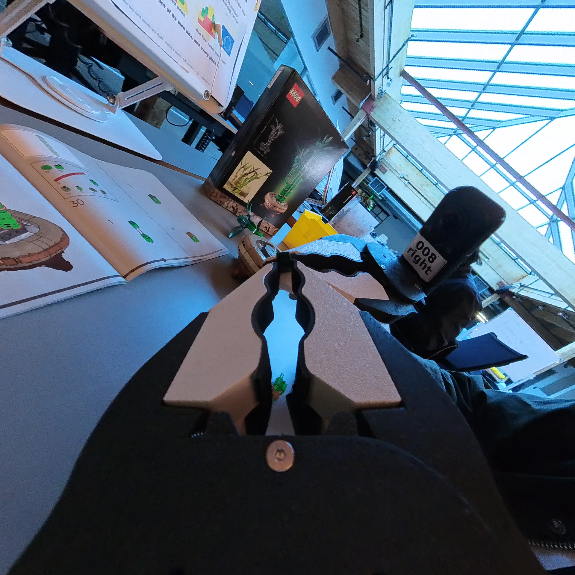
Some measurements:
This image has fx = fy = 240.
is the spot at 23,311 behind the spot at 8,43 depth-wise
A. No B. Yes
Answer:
A
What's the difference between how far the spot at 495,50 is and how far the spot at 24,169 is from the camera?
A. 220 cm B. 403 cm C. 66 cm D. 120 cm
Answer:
B
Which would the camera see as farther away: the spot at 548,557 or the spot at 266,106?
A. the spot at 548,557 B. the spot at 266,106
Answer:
B
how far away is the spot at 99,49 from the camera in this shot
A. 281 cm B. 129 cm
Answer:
B
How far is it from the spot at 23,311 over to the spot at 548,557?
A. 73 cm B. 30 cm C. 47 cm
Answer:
C
